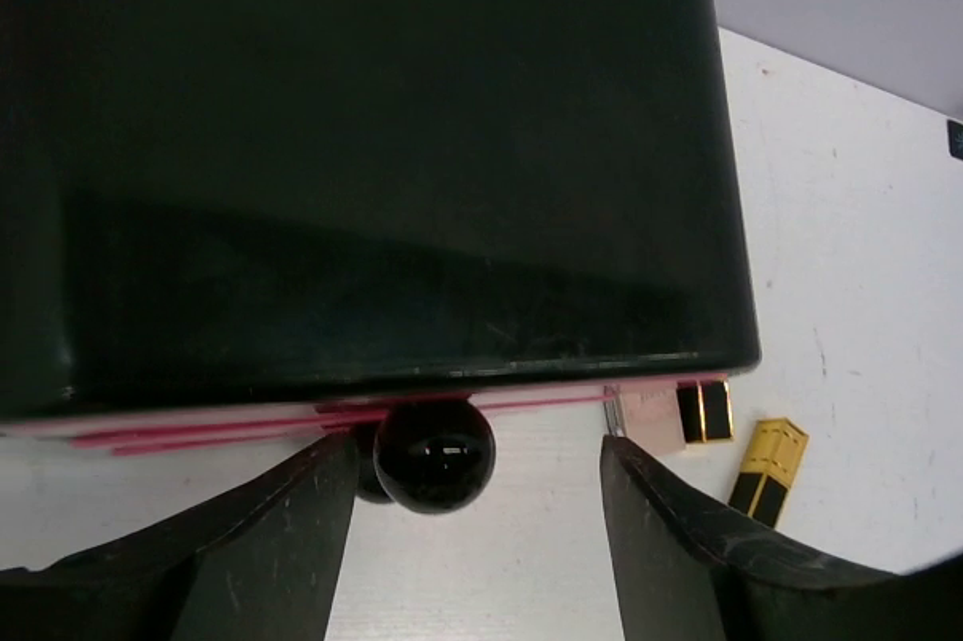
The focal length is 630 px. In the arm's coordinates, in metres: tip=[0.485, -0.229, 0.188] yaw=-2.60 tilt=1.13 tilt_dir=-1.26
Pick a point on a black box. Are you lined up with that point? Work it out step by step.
Black box: at (369, 182)
Spot straight below the gripper: (471, 450)
Offset right in the picture ≈ -0.032 m
Offset up in the picture ≈ 0.051 m
Picture right, in the arm's axes = (cos(yaw), sin(yaw)) = (cos(-2.60), sin(-2.60)) = (-0.857, -0.516)
Picture up, in the arm's axes = (-sin(yaw), cos(yaw)) = (0.516, -0.857)
Move = offset right · picture right + offset up · picture up = -0.032 · (-0.857, -0.516) + 0.051 · (0.516, -0.857) = (0.054, -0.027) m
Goal = tip + move = (0.485, -0.229) + (0.054, -0.027) = (0.539, -0.256) m
Length of the move = √(0.054² + (-0.027)²) = 0.060 m
Lined up (within 0.02 m)? 0.060 ≥ 0.02, so no
